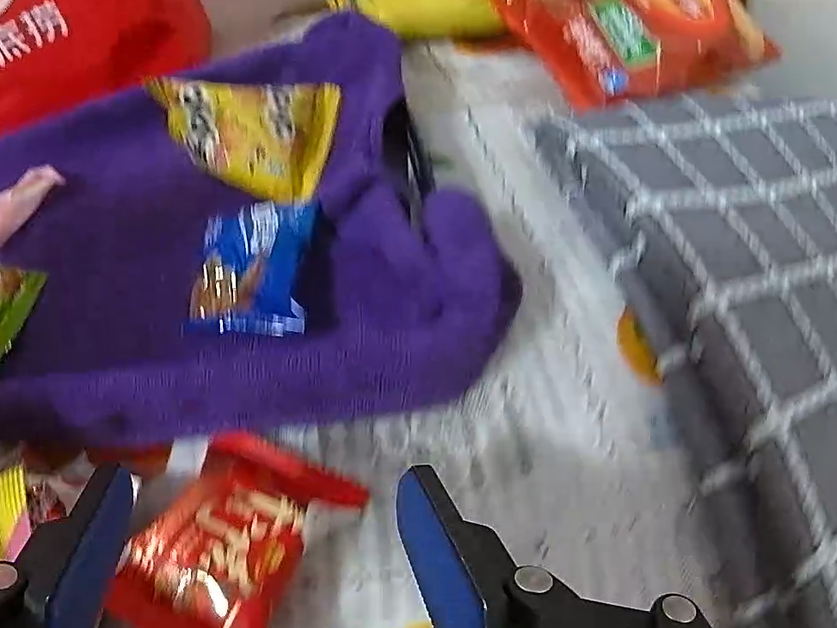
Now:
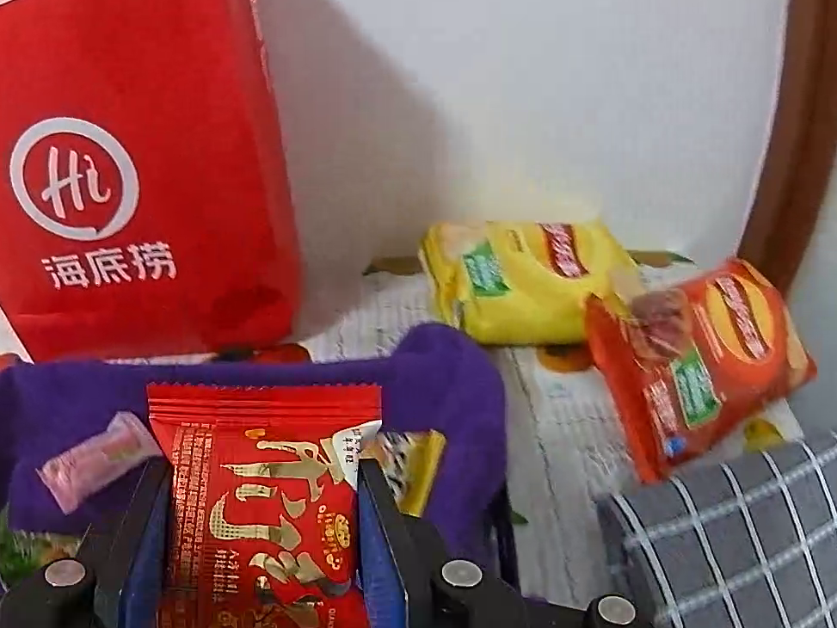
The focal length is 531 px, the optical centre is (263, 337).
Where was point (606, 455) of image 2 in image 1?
[538, 104]
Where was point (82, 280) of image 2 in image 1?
out of view
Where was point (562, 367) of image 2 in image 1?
[482, 52]
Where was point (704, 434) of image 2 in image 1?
[649, 79]
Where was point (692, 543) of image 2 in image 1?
[659, 152]
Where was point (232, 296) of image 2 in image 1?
[126, 39]
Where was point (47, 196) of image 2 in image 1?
out of view
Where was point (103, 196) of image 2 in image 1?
out of view
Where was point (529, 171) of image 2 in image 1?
out of view
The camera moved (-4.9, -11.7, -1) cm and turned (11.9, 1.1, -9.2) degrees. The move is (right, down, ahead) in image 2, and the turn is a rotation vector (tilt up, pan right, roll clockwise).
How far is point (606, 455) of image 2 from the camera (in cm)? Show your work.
Match in image 1: (538, 104)
Lens distortion: too large to triangulate
Depth ≈ 26.3 cm
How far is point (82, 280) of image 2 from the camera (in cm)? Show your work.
Match in image 1: out of view, so can't triangulate
Depth ≈ 34.7 cm
